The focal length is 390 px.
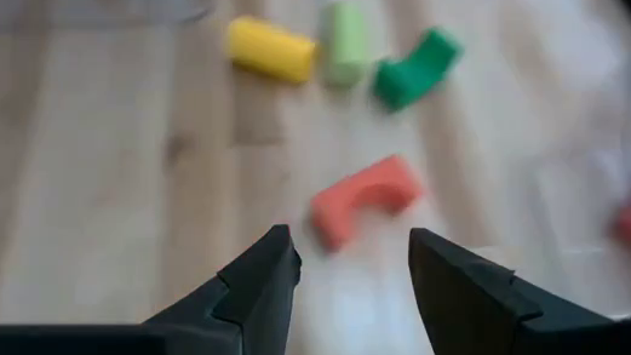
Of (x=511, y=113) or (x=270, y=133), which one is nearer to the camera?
(x=270, y=133)

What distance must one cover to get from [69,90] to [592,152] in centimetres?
38.1

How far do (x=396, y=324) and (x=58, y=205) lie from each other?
21.6 cm

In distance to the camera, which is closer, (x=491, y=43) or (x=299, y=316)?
(x=299, y=316)

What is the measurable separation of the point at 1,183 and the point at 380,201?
23.7 centimetres

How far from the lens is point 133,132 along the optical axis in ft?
0.88

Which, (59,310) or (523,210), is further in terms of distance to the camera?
(523,210)

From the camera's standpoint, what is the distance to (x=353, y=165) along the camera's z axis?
0.27 metres

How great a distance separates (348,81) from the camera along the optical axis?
0.939 ft

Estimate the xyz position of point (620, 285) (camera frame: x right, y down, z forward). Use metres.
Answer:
(0.192, 0.068, 0.246)

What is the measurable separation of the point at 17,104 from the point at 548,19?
428 mm

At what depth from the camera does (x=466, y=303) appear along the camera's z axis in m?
0.07

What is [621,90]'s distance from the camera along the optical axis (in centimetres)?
31.6

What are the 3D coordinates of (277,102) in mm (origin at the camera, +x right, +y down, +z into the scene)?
(-27, -54, 286)

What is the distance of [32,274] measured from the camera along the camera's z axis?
0.22m

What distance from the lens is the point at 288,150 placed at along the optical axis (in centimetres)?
27.0

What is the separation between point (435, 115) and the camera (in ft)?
0.96

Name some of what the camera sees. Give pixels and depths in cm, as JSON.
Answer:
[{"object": "yellow cylinder", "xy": [271, 49], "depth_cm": 27.6}, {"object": "orange arch", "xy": [365, 201], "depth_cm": 23.5}, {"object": "green arch", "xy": [418, 69], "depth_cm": 28.7}]
